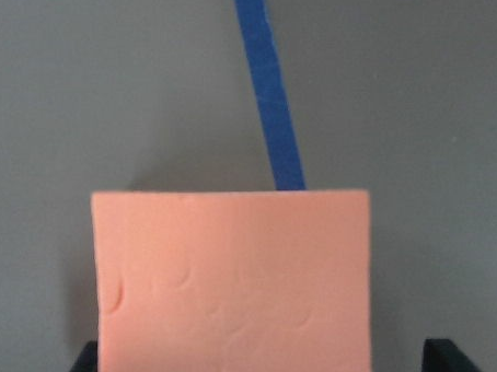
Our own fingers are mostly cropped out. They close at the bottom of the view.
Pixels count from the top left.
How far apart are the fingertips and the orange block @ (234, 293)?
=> 5.8 centimetres
